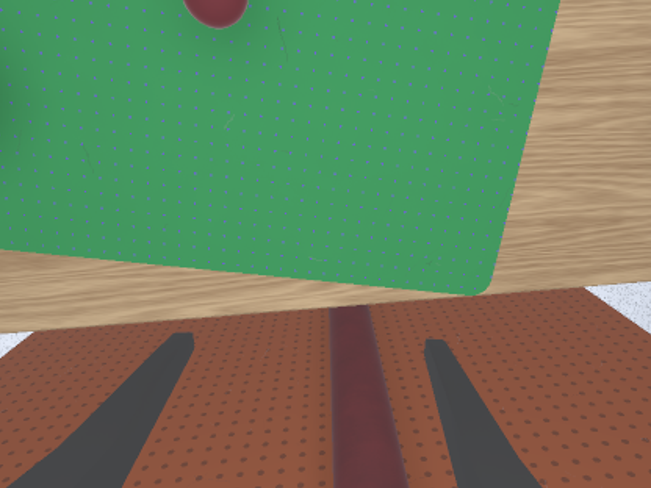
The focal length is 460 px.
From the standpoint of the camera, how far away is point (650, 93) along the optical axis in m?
0.30

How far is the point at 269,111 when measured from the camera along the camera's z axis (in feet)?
1.00

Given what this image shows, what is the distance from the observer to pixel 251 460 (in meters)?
0.61

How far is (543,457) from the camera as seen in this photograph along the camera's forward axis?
0.56 metres

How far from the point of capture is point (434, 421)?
64.9 cm

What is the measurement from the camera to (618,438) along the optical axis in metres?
0.58

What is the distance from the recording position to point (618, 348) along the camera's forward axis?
2.592 ft

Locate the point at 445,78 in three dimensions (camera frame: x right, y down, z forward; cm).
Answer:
(7.8, -10.6, 30.0)

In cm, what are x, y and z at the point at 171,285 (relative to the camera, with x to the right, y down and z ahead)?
(-11.3, 3.1, 34.0)

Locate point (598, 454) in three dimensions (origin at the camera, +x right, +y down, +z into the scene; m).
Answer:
(0.350, 0.270, 0.560)

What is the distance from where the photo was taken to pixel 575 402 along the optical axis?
660 millimetres

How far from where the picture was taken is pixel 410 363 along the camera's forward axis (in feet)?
2.63

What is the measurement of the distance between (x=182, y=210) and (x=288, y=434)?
44.7 centimetres
